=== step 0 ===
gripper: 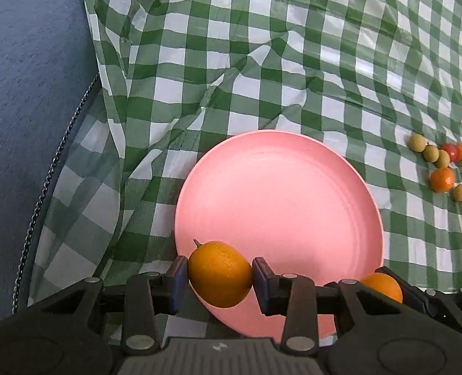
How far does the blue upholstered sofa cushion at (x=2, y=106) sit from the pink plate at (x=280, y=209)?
0.248 m
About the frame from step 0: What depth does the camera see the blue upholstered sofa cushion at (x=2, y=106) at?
0.129 m
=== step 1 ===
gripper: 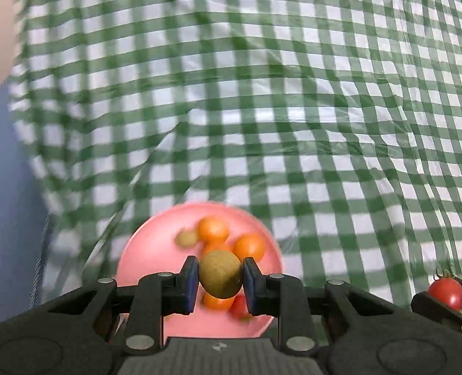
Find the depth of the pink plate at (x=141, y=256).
0.323 m
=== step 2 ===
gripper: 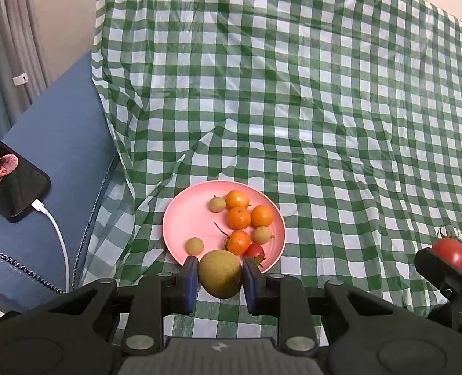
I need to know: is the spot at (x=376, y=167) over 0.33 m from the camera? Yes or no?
yes
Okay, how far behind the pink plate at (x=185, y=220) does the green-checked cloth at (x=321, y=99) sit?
0.189 m
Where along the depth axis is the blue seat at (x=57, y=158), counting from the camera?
0.330 m
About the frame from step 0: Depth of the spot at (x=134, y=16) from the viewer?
0.273 m
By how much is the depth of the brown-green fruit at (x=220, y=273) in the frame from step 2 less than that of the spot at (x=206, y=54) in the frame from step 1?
0.342 m
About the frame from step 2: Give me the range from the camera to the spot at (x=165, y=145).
0.566 m
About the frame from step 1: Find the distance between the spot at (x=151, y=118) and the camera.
0.468 m
